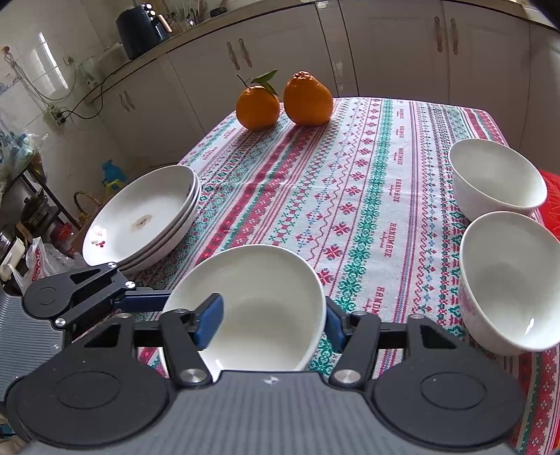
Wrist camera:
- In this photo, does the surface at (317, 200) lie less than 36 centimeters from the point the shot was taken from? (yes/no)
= yes
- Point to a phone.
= no phone in view
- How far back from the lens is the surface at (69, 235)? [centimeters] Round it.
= 116
